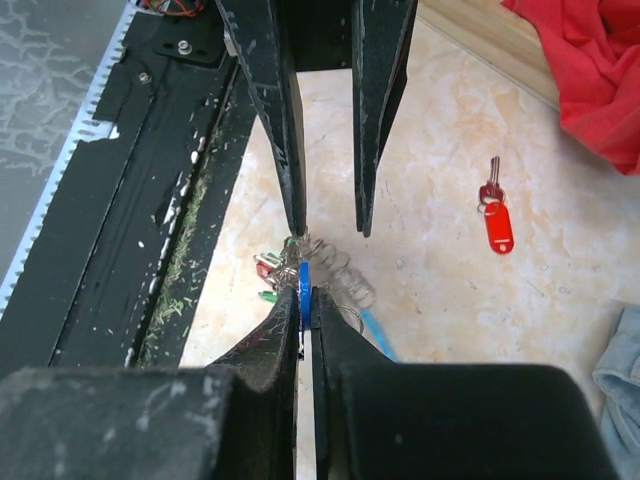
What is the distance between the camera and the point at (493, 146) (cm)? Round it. 38
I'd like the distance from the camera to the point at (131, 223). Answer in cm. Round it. 35
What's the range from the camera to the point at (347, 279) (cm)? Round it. 34
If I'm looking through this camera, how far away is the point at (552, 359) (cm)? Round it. 33
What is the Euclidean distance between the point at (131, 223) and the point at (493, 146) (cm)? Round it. 35
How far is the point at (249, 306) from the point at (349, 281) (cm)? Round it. 9
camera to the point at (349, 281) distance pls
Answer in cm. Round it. 34
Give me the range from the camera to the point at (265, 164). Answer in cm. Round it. 37
